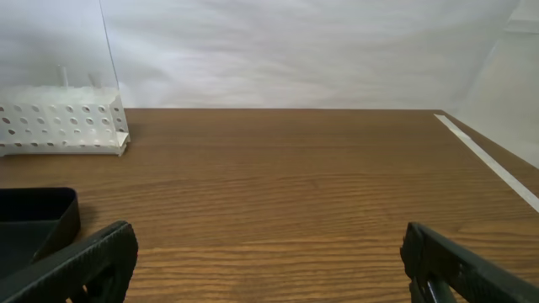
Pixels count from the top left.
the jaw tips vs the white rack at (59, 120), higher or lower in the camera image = Lower.
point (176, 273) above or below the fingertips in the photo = Below.
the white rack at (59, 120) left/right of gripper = Left.
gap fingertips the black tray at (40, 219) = 34.0 centimetres.
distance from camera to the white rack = 39.7 centimetres.
